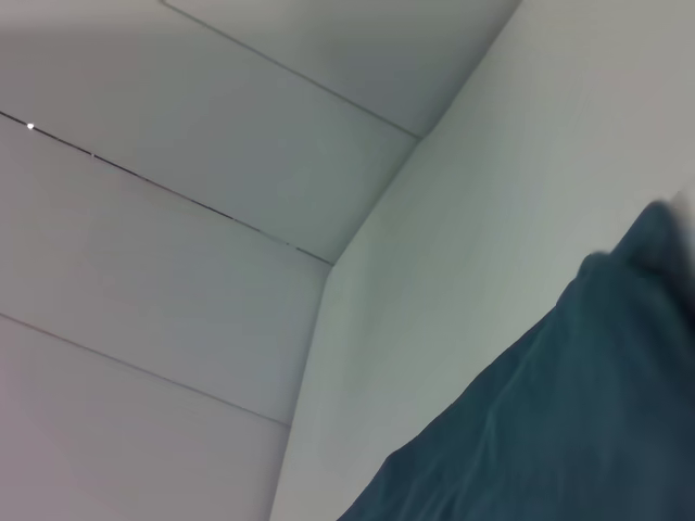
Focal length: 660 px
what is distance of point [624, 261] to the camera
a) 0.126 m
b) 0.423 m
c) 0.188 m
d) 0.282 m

b

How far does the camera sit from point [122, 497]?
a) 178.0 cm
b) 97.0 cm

b

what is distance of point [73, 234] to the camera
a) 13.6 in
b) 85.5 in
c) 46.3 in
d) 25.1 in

c

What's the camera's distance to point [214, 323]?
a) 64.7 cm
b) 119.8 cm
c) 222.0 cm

b

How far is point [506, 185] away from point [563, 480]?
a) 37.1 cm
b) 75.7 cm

a

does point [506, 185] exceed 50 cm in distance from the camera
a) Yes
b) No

a

